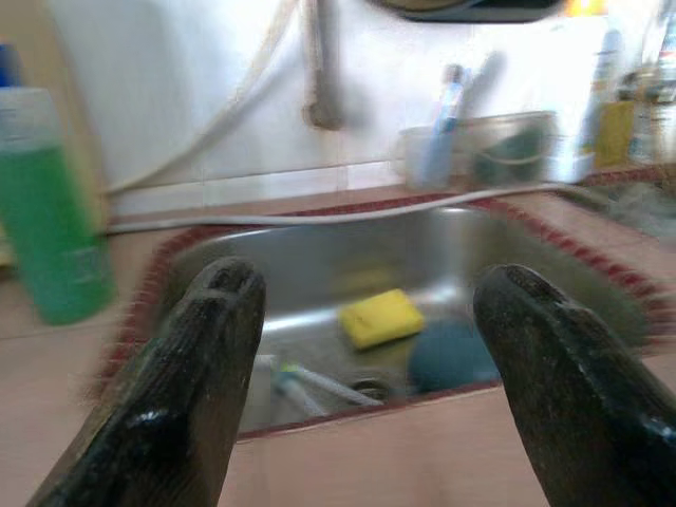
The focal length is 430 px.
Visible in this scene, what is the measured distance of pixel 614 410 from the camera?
5.8 centimetres

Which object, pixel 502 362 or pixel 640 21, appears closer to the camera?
pixel 502 362

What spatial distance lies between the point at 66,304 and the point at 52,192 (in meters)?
0.084

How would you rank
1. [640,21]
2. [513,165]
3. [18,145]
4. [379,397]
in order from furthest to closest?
1. [640,21]
2. [513,165]
3. [379,397]
4. [18,145]

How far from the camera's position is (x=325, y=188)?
595 millimetres

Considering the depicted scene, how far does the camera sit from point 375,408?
0.237m

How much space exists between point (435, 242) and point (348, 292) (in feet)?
0.436

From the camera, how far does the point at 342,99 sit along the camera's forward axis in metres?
0.553

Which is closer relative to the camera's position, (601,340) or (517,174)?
(601,340)

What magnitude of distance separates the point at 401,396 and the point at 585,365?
0.422 metres

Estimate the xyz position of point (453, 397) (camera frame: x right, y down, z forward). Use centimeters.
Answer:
(6.4, 8.3, 24.0)

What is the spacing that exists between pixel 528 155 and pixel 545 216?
3.46 inches

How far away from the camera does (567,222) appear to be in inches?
18.06

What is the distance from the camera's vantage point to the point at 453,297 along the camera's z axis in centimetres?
57.5

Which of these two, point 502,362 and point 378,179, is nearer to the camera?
point 502,362

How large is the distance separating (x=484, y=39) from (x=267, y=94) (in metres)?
0.299

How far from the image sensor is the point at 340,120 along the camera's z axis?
0.563 meters

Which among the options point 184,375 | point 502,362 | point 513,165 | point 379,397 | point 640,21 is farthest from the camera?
point 640,21

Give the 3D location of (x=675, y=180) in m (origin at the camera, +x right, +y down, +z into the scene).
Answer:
(0.494, -0.107, 0.620)

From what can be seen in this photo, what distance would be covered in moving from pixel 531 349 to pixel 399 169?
522mm

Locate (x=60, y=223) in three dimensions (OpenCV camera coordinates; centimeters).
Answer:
(-19.9, -2.1, 29.8)

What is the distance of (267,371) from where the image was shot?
0.506 meters

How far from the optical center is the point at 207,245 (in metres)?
0.483
